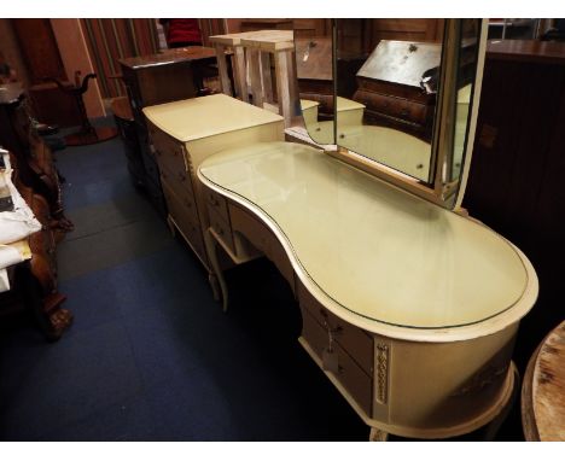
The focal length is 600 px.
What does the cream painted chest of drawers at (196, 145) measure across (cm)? 73.4 centimeters
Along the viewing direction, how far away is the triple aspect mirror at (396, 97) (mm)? 2149 millimeters
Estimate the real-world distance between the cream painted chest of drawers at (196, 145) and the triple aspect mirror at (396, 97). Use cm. 108.0 centimeters
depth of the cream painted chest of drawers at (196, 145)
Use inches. 112.3 inches
